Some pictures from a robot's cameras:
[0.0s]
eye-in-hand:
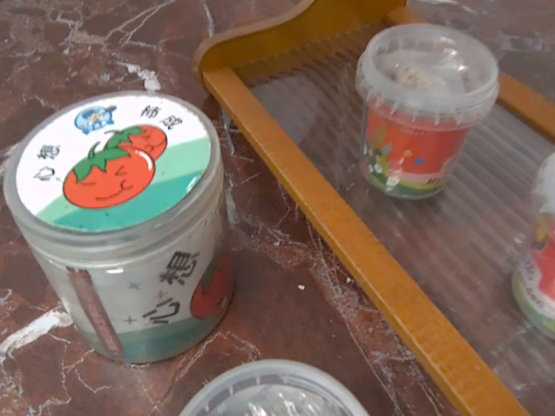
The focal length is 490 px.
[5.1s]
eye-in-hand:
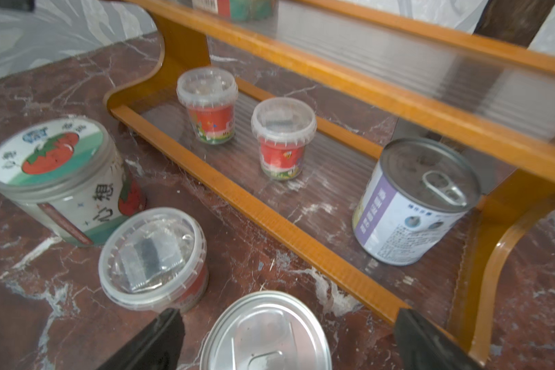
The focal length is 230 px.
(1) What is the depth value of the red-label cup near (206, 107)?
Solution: In this image, the depth of the red-label cup near (206, 107) is roughly 25.9 cm.
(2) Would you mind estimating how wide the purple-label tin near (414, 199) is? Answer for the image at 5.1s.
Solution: From the image, the width of the purple-label tin near (414, 199) is estimated at 7.5 cm.
